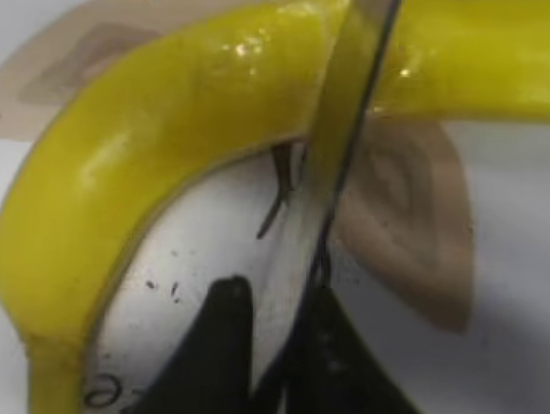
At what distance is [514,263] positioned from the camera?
177mm

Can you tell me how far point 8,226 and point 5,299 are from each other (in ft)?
0.04

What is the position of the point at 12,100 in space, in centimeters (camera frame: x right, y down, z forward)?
(-6.0, -2.4, 16.9)

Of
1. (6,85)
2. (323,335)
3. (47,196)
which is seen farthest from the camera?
(6,85)

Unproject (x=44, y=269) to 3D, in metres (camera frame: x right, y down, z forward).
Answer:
(-0.043, 0.011, 0.138)

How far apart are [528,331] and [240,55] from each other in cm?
9.4

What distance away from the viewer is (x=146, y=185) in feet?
0.46

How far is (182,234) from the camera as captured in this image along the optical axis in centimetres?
17.1

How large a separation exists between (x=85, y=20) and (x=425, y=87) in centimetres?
8.0

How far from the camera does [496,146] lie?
0.576 ft

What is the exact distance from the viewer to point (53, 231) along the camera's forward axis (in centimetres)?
13.7

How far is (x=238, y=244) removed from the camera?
172 mm

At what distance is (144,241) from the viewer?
0.17m

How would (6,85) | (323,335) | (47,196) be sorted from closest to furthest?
(323,335) → (47,196) → (6,85)

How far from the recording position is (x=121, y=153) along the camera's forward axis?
13.7 cm

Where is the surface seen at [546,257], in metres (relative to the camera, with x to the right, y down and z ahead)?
(0.063, 0.011, 0.177)

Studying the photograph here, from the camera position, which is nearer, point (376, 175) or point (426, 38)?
point (426, 38)

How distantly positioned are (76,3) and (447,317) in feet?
0.37

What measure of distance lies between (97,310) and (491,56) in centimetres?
9.1

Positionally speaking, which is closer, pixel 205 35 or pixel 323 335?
pixel 323 335

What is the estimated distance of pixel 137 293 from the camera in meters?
0.17

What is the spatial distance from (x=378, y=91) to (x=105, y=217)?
0.189 ft

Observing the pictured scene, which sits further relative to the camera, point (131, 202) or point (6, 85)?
point (6, 85)
